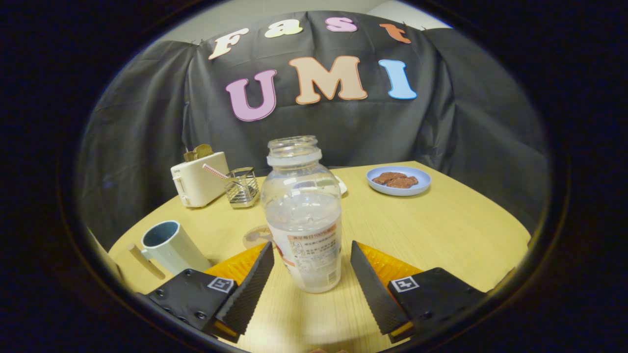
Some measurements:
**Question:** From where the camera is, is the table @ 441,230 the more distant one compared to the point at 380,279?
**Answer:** yes

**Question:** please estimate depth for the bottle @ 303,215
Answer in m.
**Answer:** 0.104 m

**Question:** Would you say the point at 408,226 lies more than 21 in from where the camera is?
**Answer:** no

